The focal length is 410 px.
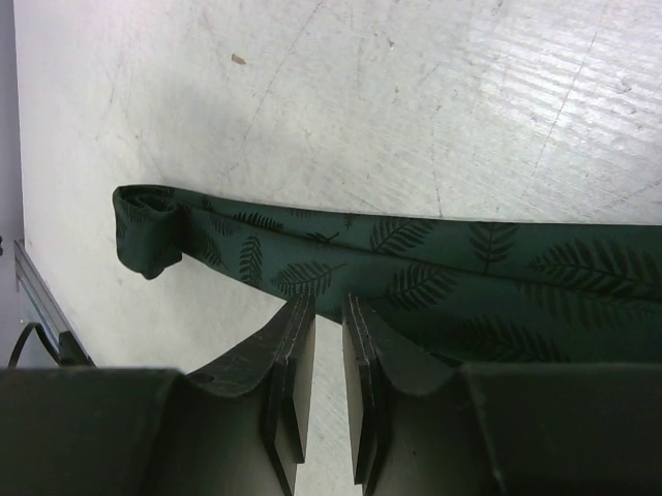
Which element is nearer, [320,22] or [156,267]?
[320,22]

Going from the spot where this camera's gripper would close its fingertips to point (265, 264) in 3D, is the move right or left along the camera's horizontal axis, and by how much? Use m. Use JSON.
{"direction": "left", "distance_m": 0.027}

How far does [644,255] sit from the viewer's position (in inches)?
4.13

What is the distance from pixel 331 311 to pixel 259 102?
10.7 cm

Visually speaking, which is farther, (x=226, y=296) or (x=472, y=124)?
(x=226, y=296)

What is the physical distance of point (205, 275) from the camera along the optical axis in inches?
10.01

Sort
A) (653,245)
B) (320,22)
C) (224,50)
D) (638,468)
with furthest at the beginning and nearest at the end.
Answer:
(224,50), (320,22), (653,245), (638,468)

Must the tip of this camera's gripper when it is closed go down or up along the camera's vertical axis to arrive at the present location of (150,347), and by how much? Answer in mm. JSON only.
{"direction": "down", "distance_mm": 63}

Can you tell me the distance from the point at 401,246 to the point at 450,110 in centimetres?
5.0

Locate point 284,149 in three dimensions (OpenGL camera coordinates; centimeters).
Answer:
(-2.1, 4.6, -19.1)

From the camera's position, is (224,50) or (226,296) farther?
(226,296)

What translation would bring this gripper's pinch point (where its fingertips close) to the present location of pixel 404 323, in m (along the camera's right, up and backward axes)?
(0.031, -0.010, 0.000)

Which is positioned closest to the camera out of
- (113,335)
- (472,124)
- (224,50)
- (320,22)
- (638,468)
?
(638,468)

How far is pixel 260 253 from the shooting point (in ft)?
0.64

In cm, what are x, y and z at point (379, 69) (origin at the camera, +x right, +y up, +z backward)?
(1.9, 6.6, -15.2)

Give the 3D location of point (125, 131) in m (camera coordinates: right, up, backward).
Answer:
(-0.150, 0.085, -0.298)

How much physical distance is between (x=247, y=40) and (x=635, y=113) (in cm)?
16.4

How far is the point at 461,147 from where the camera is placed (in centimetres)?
13.6

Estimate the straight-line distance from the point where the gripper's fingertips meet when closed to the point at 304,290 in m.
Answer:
0.03

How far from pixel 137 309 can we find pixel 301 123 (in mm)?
236

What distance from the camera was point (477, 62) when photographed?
0.420ft

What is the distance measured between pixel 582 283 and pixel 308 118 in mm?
123

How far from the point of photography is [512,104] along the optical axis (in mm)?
123

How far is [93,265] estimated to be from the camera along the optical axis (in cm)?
38.6

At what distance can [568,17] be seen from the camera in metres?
0.11

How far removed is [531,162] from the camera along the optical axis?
0.401 feet

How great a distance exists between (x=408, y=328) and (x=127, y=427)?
0.13 meters
